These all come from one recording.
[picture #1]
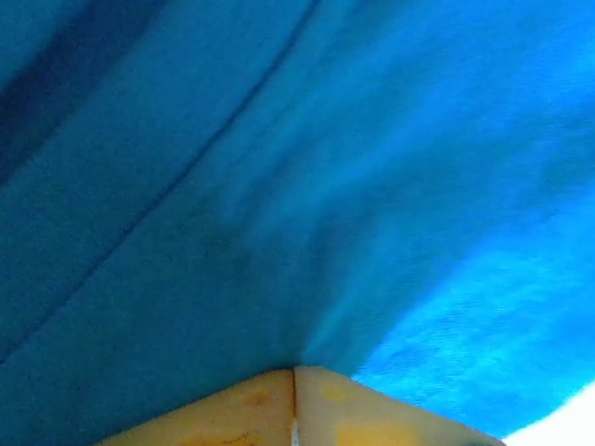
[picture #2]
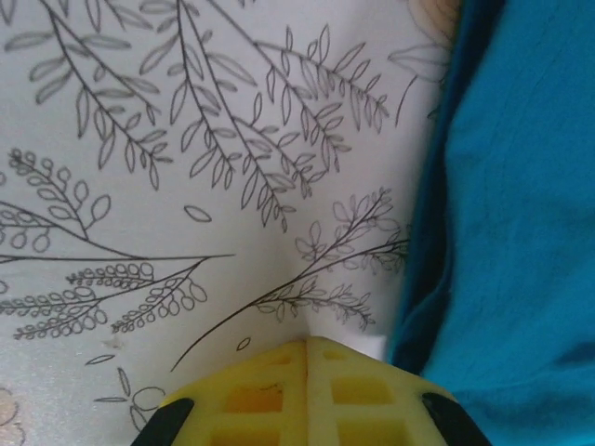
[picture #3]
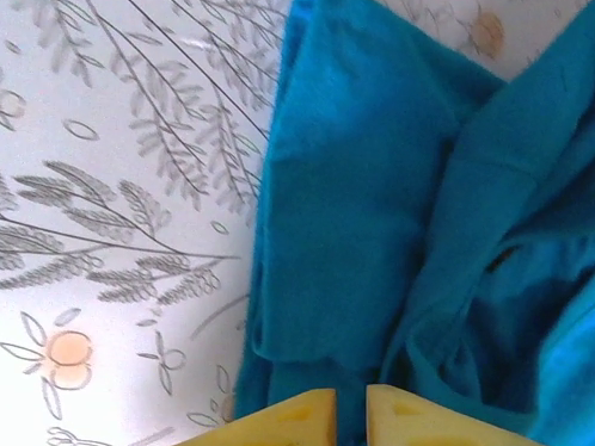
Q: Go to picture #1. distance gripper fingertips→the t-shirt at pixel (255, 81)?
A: 5.6 centimetres
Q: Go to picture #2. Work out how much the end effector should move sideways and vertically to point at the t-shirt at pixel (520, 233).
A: Right 5.9 centimetres and up 2.6 centimetres
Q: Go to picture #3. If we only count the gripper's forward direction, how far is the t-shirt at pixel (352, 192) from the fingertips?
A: 8.0 centimetres
